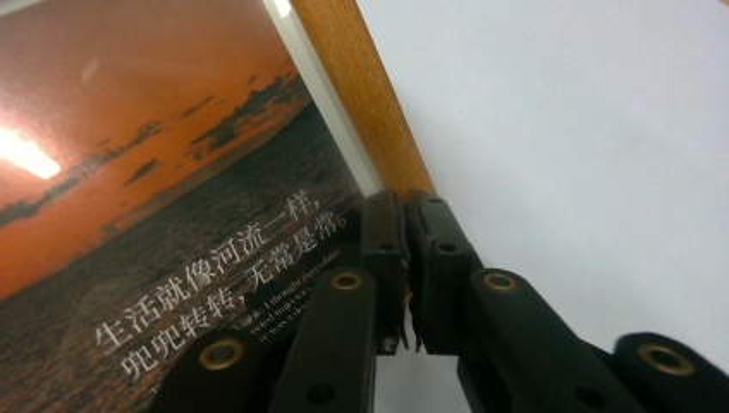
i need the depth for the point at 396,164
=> 123 mm
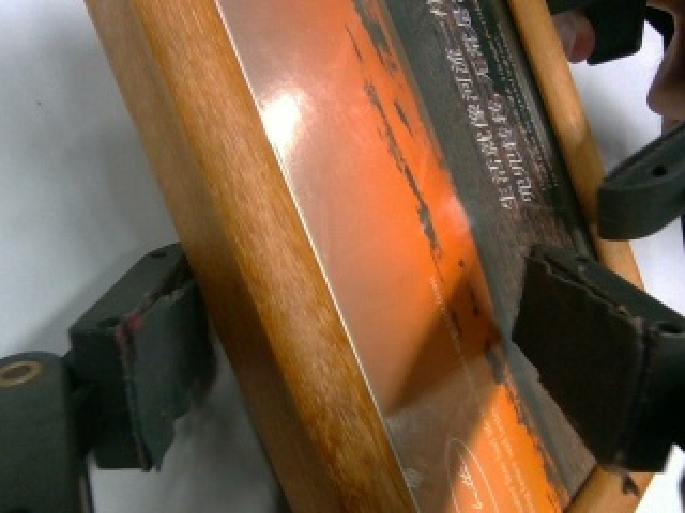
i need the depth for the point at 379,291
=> 85 mm
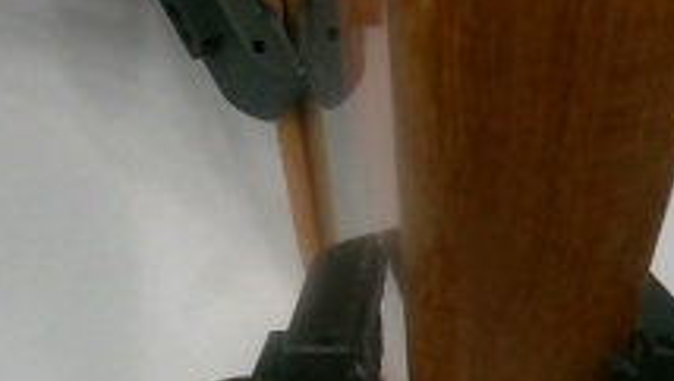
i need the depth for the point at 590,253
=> 63 mm
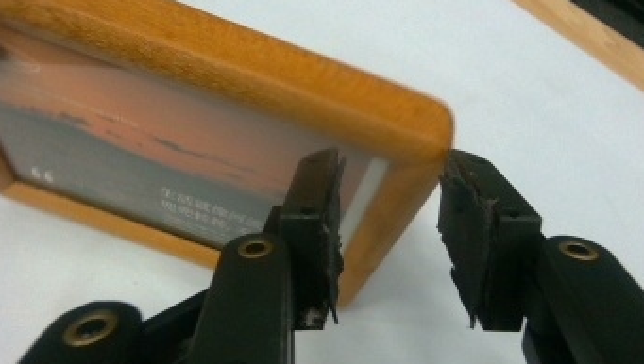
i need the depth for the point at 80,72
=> 117 mm
